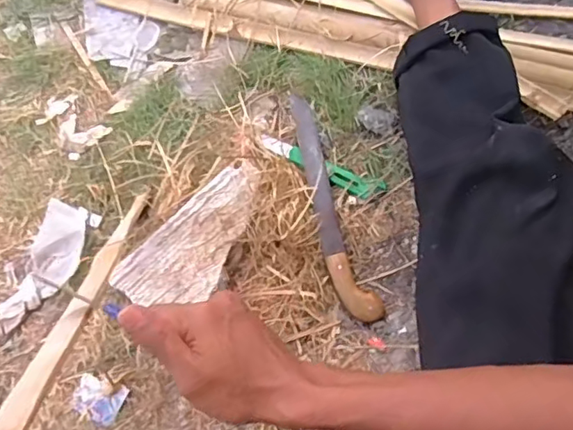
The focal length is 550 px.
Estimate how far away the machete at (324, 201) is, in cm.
72.8
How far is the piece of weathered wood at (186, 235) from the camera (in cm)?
68.7
